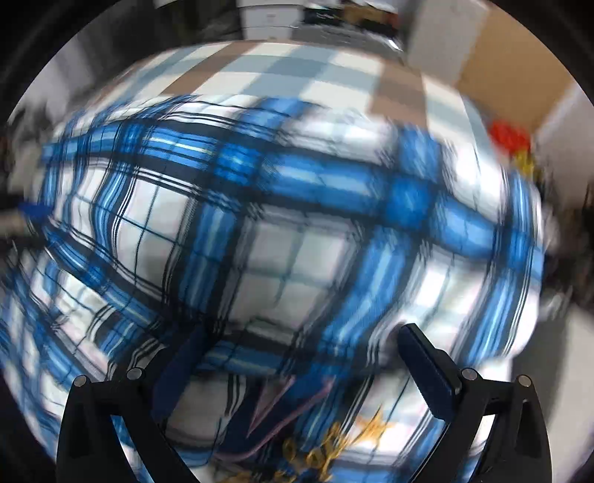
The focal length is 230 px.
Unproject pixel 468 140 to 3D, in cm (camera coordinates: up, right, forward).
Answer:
(12.6, 17.9, 17.9)

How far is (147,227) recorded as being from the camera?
0.107m

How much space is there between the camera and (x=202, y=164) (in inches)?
4.06

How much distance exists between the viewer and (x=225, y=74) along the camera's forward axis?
0.206 m

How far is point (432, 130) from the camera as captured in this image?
0.178 meters

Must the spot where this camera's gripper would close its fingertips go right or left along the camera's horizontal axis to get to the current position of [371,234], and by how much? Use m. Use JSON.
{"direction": "right", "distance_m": 0.029}

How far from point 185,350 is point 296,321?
0.052m

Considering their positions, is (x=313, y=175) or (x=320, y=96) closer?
(x=313, y=175)

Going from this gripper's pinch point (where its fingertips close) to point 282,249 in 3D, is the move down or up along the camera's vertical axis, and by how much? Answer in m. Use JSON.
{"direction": "up", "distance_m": 0.040}

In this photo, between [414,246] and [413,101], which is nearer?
[414,246]

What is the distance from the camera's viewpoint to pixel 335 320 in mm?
101

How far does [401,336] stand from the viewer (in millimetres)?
98

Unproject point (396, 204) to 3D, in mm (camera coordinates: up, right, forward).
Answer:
(24, 43, 99)

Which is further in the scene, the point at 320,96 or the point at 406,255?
the point at 320,96

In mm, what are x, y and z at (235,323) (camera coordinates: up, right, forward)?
(-32, -33, 106)

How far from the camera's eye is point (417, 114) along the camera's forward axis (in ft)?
0.607

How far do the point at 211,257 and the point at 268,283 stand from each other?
0.031m

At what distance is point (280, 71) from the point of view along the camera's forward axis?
204 millimetres

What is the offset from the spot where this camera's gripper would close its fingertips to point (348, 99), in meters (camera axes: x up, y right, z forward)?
(0.192, 0.043, 0.058)

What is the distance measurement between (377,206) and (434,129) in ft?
0.543

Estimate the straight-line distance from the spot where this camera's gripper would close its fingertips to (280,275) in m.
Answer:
0.040

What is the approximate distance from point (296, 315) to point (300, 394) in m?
0.038

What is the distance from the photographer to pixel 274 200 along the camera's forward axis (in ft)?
0.335

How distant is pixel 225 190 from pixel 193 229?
2.5cm

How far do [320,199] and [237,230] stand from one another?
0.133ft
